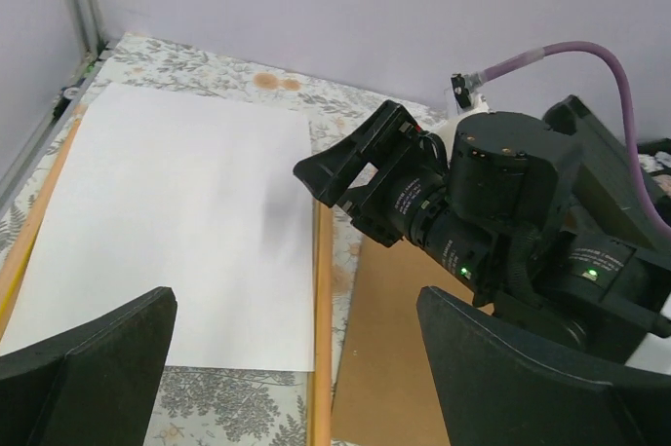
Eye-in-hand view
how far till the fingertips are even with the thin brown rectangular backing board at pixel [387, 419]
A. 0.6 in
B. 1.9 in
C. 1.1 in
B. 1.9 in
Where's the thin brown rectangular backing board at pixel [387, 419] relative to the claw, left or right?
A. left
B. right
B. right
